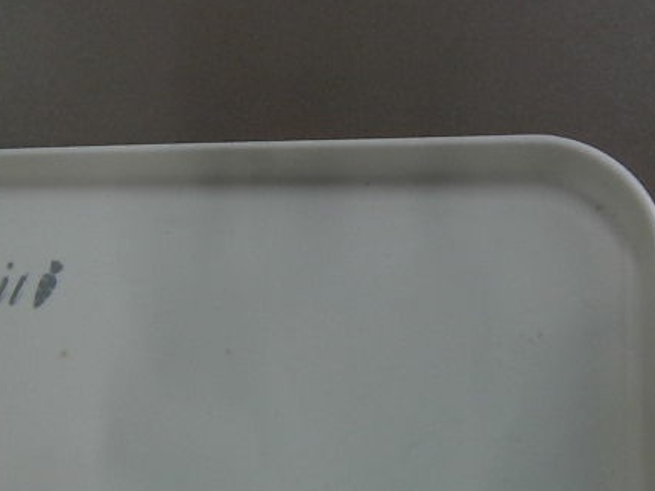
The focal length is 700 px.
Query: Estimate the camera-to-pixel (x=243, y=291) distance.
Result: 22.2 centimeters
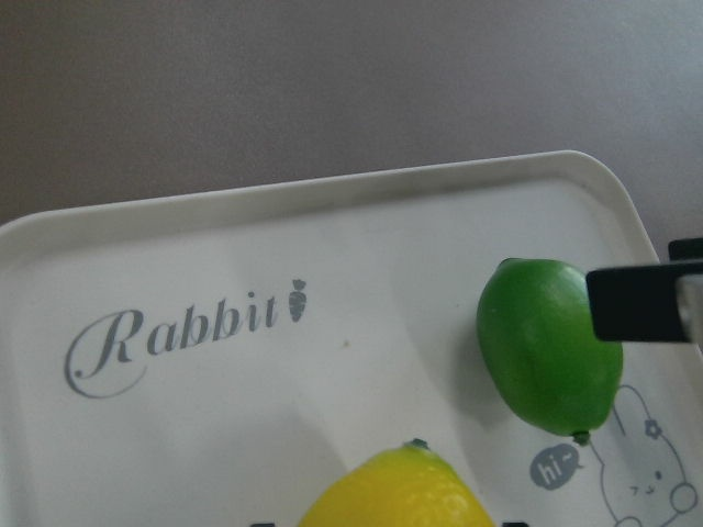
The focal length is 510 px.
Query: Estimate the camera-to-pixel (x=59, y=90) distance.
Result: 19.5 centimeters
